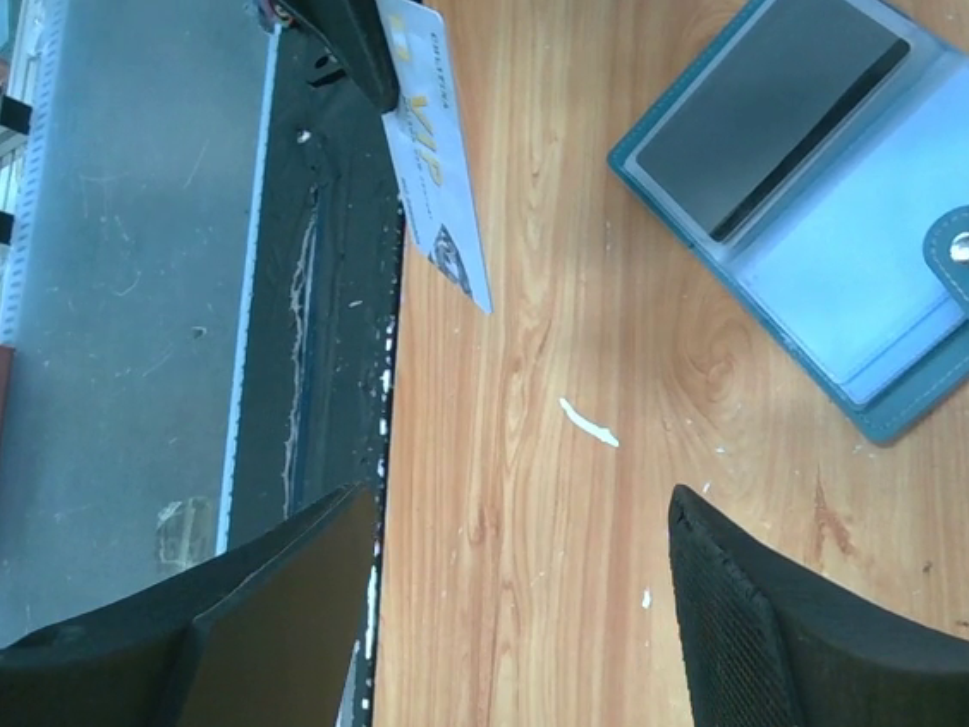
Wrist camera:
If I put my fingers on the left side of the small white scrap seen at (593, 430), from the camera's view, are they between the small white scrap seen at (593, 430) and the white VIP credit card seen at (420, 124)?
yes
To check whether a tray fits between them, you run a ruler from the white VIP credit card seen at (420, 124) toward the small white scrap seen at (593, 430). Which way in the picture does it point, right or left?
right
